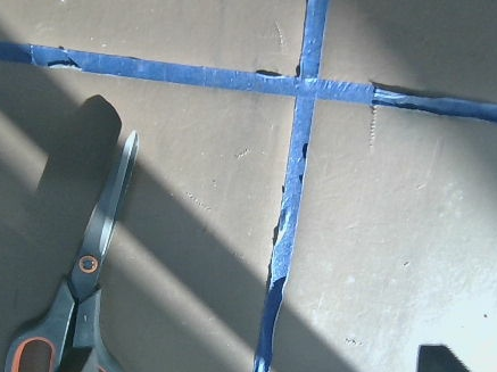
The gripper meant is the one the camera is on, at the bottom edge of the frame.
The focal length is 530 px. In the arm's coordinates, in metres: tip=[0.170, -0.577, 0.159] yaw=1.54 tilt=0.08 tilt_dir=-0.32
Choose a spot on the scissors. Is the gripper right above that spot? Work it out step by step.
Scissors: at (85, 296)
Going straight down, the gripper lands at: (250, 222)
Gap right in the image: about -0.095 m
Gap up in the image: about -0.040 m
Image right, in the arm's axes = (cos(yaw), sin(yaw)) = (cos(1.54), sin(1.54)) = (0.031, 1.000)
Image up, in the arm's axes = (-sin(yaw), cos(yaw)) = (-1.000, 0.031)
Move = gap right * image right + gap up * image up = -0.095 * (0.031, 1.000) + (-0.040) * (-1.000, 0.031) = (0.037, -0.096) m
Goal = tip + move = (0.170, -0.577) + (0.037, -0.096) = (0.207, -0.673) m
Length of the move = sqrt(0.037^2 + (-0.096)^2) = 0.103 m
Lined up (within 0.02 m)? 0.103 >= 0.02, so no
